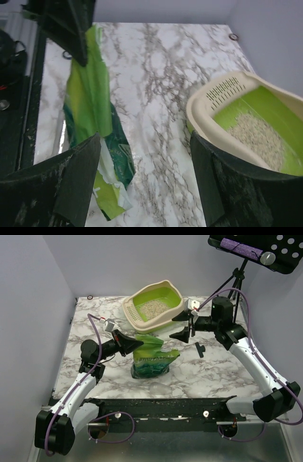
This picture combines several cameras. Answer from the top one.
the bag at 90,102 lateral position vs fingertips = 70 mm to the left
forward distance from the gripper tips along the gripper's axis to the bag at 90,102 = 77 mm
